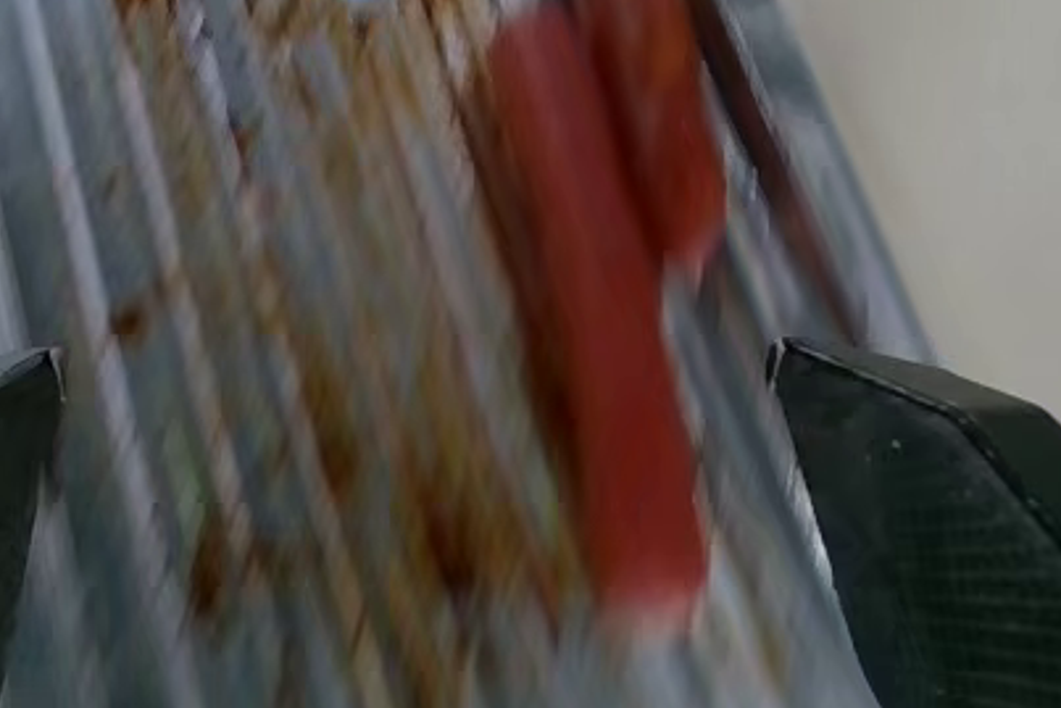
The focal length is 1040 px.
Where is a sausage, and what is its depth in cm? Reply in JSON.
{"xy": [638, 517], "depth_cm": 14.7}
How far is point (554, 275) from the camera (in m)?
0.161
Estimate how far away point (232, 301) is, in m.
0.163
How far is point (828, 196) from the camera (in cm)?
17.8
